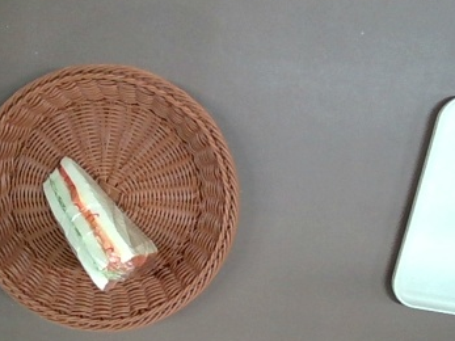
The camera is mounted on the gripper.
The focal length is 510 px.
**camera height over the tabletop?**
roughly 59.5 cm

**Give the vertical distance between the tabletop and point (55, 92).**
roughly 3.1 cm

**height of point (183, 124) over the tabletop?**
roughly 2.7 cm

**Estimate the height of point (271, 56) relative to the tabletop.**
roughly 0.0 cm

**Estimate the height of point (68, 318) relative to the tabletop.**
roughly 5.6 cm

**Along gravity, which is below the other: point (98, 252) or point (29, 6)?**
point (29, 6)

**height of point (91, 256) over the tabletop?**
roughly 10.5 cm

